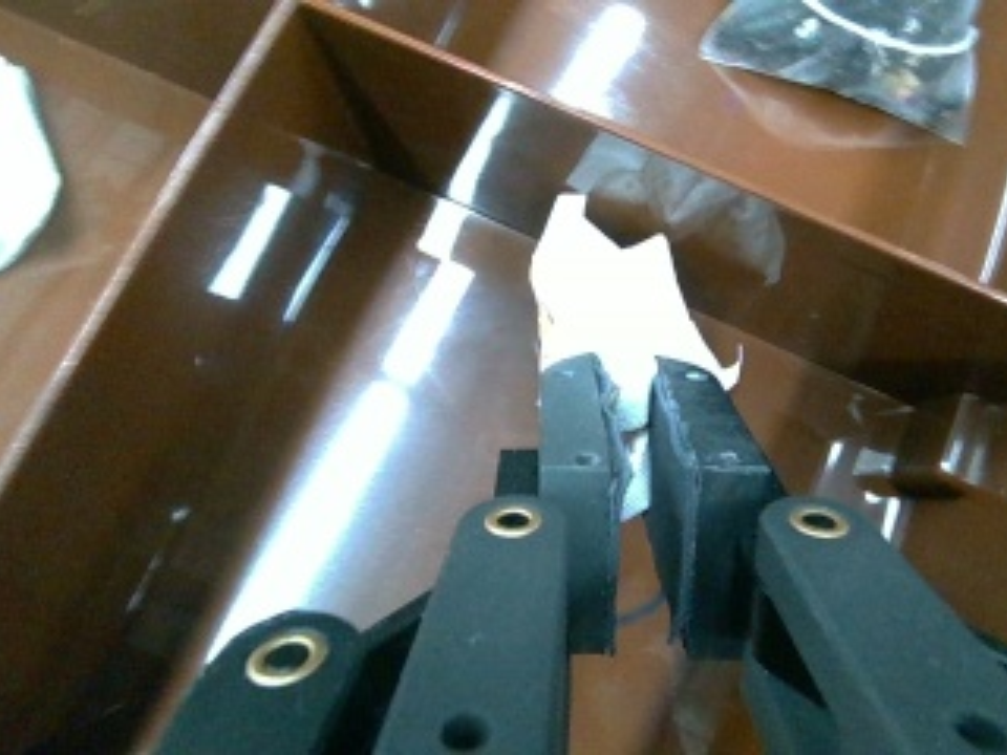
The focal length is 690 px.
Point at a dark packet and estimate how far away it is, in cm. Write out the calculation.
Position in the image: (854, 48)
Edge pixels: (703, 54), (973, 72)
Apparent size = sqrt((973 - 703)**2 + (72 - 54)**2) = 271 px
Physical size ~ 5.2 cm
Distance from the camera = focal length * physical size / apparent size = 690 * 5.2 / 271 = 13.2 cm
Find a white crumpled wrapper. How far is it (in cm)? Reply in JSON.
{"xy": [612, 290], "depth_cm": 10.0}
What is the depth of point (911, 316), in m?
0.099
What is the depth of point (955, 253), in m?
0.137
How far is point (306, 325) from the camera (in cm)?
13.1
